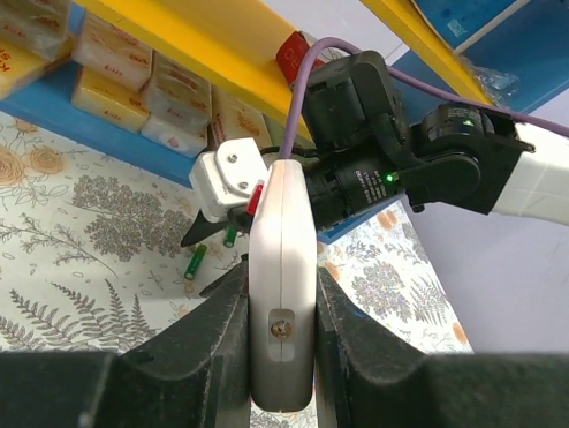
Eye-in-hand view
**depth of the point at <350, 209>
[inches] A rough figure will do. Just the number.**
14

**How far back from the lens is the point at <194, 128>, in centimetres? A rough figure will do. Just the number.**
48

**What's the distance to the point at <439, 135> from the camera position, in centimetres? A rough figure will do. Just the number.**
32

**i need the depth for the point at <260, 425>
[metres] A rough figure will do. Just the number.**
0.41

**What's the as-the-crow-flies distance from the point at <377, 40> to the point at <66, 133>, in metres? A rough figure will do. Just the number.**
0.74

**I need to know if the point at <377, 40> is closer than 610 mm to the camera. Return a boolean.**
false

